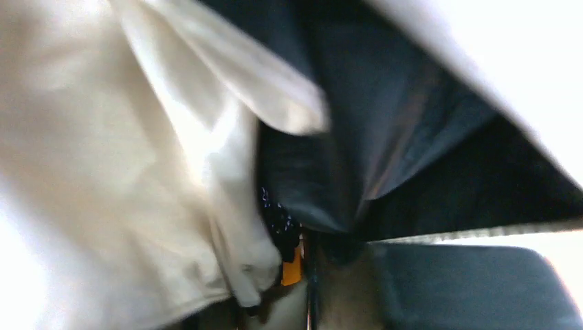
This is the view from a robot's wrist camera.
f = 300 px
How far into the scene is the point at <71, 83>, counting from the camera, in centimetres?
Somewhere near 9.1 centimetres.
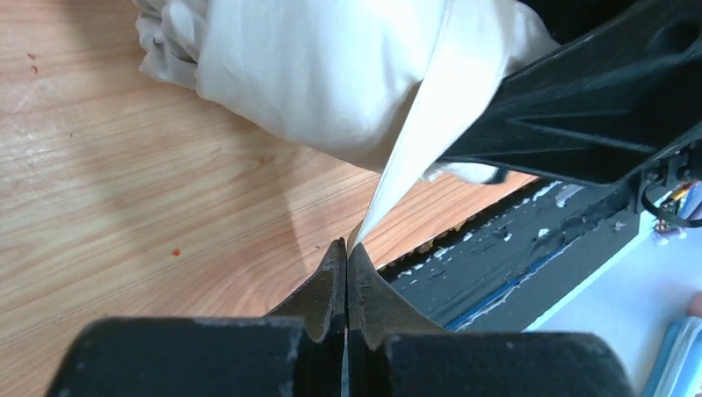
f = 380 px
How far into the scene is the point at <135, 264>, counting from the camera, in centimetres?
Somewhere near 14.2 centimetres.
